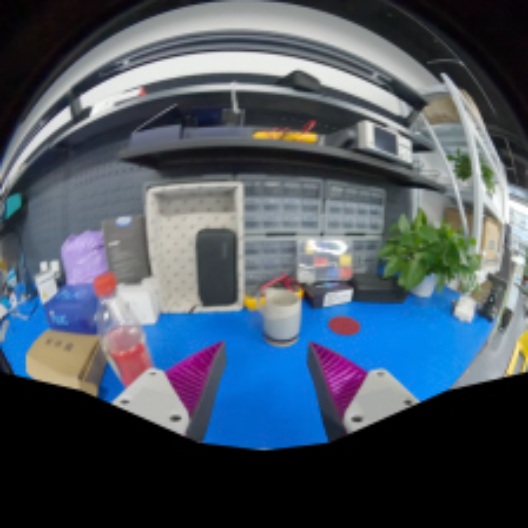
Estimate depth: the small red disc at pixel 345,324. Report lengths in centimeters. Maybe 50.1 centimeters.
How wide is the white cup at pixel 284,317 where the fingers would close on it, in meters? The white cup at pixel 284,317: about 0.079 meters.
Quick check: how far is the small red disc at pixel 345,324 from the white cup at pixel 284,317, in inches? Approximately 8.1 inches.
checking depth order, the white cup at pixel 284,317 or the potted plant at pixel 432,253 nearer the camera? Looks like the white cup.
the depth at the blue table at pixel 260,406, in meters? About 0.271 meters.
